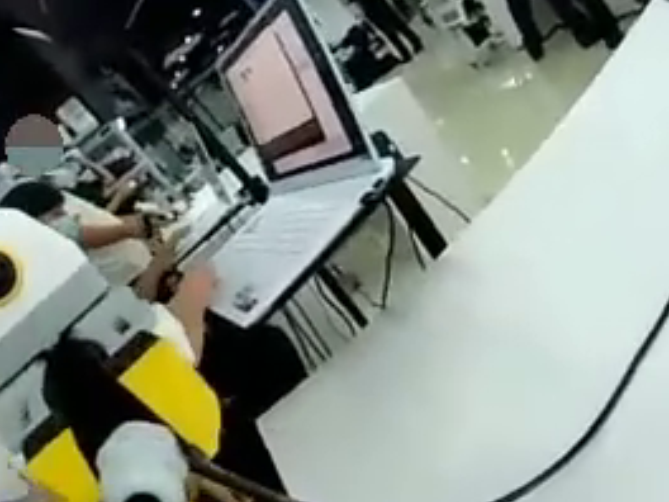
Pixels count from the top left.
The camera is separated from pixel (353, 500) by 17 inches.
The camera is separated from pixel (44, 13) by 31 inches.
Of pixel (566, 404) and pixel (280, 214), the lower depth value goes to pixel (566, 404).
